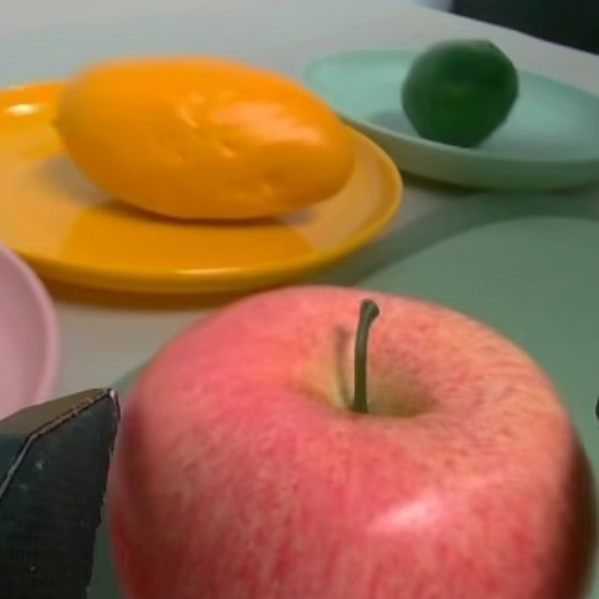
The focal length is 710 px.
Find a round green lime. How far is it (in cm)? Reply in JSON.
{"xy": [459, 90], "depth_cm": 35.0}
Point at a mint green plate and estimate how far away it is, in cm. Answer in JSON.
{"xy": [567, 130], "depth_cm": 41.2}
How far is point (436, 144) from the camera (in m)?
0.324
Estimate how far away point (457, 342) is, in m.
0.112
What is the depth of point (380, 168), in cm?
30.6
